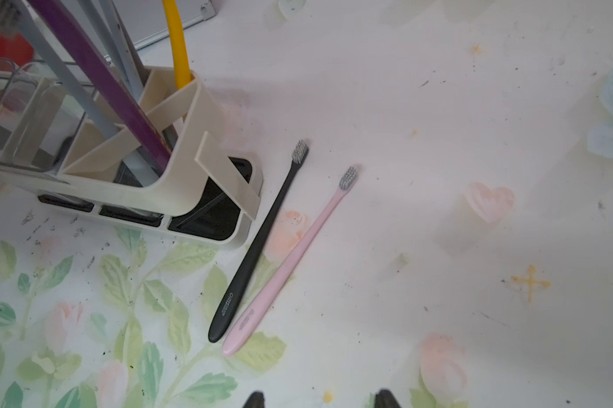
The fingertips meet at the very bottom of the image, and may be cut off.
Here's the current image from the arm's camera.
Quick check: fingertips to the black toothbrush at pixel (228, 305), along the approach axis, how far in centimetres? Round it. Leave out the unit.
14
Is the black toothbrush located on the left relative to the gripper in this image?
yes
